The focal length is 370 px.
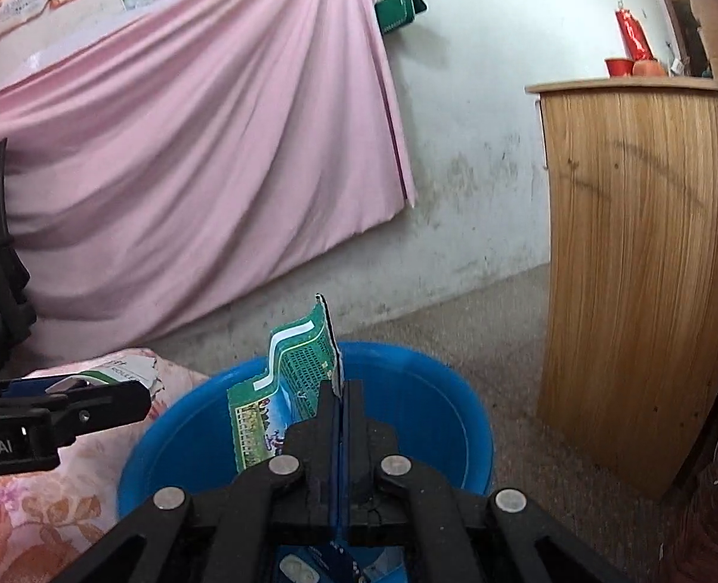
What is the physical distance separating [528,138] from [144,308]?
1.591 meters

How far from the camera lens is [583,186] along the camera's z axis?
494 millimetres

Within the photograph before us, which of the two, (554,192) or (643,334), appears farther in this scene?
(554,192)

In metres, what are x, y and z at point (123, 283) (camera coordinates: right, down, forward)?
(-0.685, -0.028, 0.910)

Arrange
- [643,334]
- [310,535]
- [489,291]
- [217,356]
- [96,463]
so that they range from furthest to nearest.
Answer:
[489,291] → [217,356] → [643,334] → [96,463] → [310,535]

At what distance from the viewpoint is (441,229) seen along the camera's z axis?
1324mm

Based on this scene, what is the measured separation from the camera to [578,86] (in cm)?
41.6

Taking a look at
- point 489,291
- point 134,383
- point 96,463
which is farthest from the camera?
point 489,291

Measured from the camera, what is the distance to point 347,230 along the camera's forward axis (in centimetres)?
111.9

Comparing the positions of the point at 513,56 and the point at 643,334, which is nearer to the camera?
the point at 643,334

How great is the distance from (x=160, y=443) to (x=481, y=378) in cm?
86.9

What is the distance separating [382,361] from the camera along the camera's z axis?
0.316 metres

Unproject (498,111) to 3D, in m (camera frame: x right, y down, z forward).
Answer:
(0.566, -0.724, 1.268)

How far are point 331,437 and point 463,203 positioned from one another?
1350 millimetres

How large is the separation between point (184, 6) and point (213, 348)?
1123 millimetres

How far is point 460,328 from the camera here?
121.1 cm

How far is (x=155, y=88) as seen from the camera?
2.665ft

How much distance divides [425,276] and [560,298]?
757mm

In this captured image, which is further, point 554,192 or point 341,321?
point 341,321

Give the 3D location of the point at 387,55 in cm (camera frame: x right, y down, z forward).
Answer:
(10.9, -80.3, 105.8)

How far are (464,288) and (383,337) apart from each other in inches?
17.02

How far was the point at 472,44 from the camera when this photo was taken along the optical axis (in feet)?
3.759

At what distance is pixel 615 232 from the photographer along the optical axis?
18.21 inches
